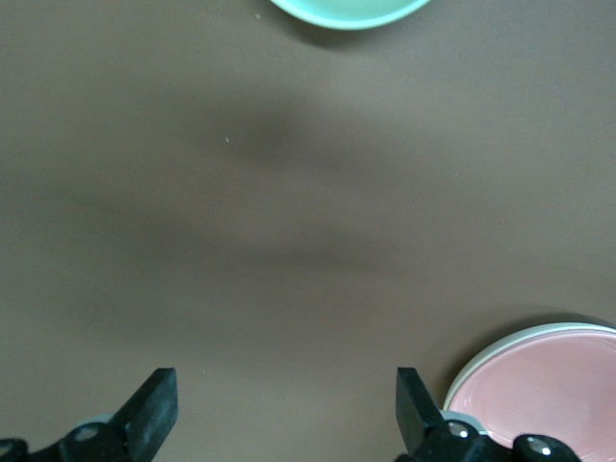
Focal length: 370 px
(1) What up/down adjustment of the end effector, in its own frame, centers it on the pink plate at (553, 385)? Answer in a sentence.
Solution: The TCP, moving up or down in gripper coordinates to center on the pink plate at (553, 385), needs to go 93 mm down.
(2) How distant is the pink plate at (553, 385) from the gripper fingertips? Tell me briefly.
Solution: roughly 306 mm
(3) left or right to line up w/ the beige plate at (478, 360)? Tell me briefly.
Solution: Easy: right.
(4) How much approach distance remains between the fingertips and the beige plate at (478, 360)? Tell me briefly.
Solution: About 147 mm.
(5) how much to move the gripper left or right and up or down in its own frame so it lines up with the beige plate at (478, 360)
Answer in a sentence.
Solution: It's 153 mm to the right and 58 mm down.
